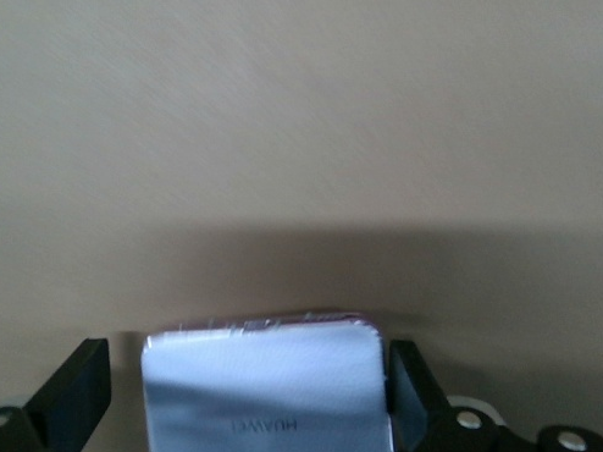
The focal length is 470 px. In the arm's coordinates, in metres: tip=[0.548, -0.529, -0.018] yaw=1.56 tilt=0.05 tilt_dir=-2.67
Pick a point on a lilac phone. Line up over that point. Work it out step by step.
Lilac phone: at (264, 392)
Spot straight below the gripper: (250, 350)
Offset right in the image ≈ 0.006 m
Offset up in the image ≈ -0.002 m
Image right, in the arm's axes = (cos(yaw), sin(yaw)) = (cos(1.56), sin(1.56)) = (0.011, 1.000)
Image up, in the arm's axes = (-sin(yaw), cos(yaw)) = (-1.000, 0.011)
Move = offset right × image right + offset up × image up = 0.006 × (0.011, 1.000) + (-0.002) × (-1.000, 0.011) = (0.002, 0.006) m
Goal = tip + move = (0.548, -0.529) + (0.002, 0.006) = (0.550, -0.523) m
Distance to move = √(0.002² + 0.006²) = 0.006 m
Already lined up (within 0.02 m)? 0.006 < 0.02, so yes
